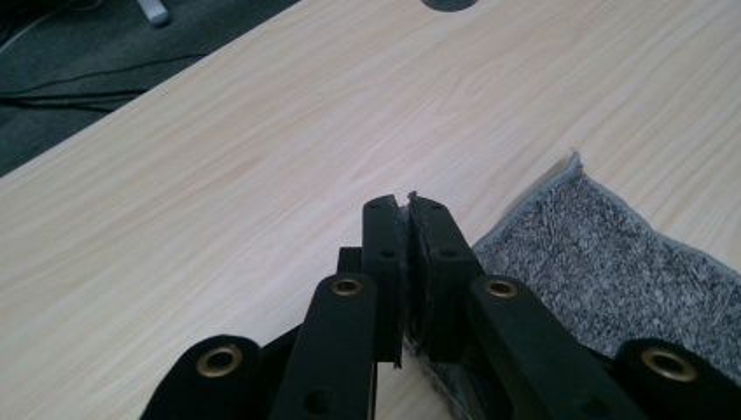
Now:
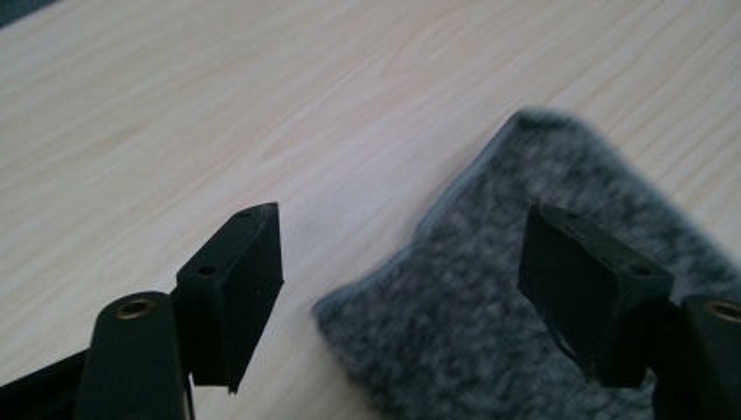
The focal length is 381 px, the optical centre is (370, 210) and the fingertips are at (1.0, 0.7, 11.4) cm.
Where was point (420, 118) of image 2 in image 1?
[470, 144]
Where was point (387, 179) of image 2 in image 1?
[449, 191]
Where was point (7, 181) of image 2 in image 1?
[166, 203]
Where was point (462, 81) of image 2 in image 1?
[500, 115]
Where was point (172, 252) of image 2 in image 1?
[292, 251]
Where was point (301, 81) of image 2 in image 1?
[375, 120]
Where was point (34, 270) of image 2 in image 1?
[194, 265]
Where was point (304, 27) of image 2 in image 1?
[373, 79]
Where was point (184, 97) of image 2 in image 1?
[287, 136]
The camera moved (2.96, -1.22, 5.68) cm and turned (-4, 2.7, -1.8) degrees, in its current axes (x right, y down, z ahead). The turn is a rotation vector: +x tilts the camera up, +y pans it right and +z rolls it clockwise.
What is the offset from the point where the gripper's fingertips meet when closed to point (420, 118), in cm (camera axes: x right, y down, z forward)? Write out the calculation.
Same point in image 1: (470, 144)
Lens distortion: small
Corrected for the turn = (470, 144) rotated by (4, -2.7, 1.8) degrees = (455, 120)
Shift in x = 455 - 420 = 35 px
Pixels from centre = 455 - 370 = 85 px
Depth = (focal length * move right - pixels from centre * move ahead) / shift = (381 * 2.96 - 85 * 5.68) / 35 = (1127.76 - 482.8) / 35 = 644.96 / 35 = 18.4 cm
Right of the camera = (x - centre x) * depth / focal length = (420 - 370) * 18.4 / 381 = 2.4 cm
Down from the camera = (y - centre y) * depth / focal length = (118 - 210) * 18.4 / 381 = -4.4 cm
From the fingertips = (right, down, depth) - fingertips = (2.4, -4.4, 18.4) - (1.0, 0.7, 11.4) = (1.4, -5.1, 7.0) cm
Between the fingers? no
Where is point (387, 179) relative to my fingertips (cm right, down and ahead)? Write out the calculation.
Same point in image 1: (449, 191)
Lens distortion: small
Corrected for the turn = (449, 191) rotated by (4, -2.7, 1.8) degrees = (432, 167)
Shift in x = 432 - 387 = 45 px
Pixels from centre = 432 - 370 = 62 px
Depth = (focal length * move right - pixels from centre * move ahead) / shift = (381 * 2.96 - 62 * 5.68) / 45 = (1127.76 - 352.16) / 45 = 775.6 / 45 = 17.2 cm
Right of the camera = (x - centre x) * depth / focal length = (387 - 370) * 17.2 / 381 = 0.8 cm
Down from the camera = (y - centre y) * depth / focal length = (179 - 210) * 17.2 / 381 = -1.4 cm
From the fingertips = (right, down, depth) - fingertips = (0.8, -1.4, 17.2) - (1.0, 0.7, 11.4) = (-0.2, -2.1, 5.8) cm
Between the fingers? no
